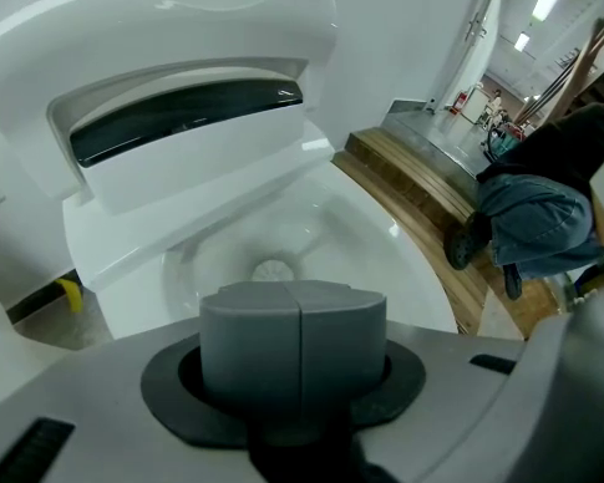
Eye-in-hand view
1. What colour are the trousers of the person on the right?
Blue
2. From this vantage point, how far off is the spot at (371, 167)?
roughly 90.3 cm
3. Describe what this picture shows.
A grey gripper is in front of a white toilet, with a person in jeans on wooden steps to the right and a larger room behind them.
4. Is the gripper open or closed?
The gripper is closed.
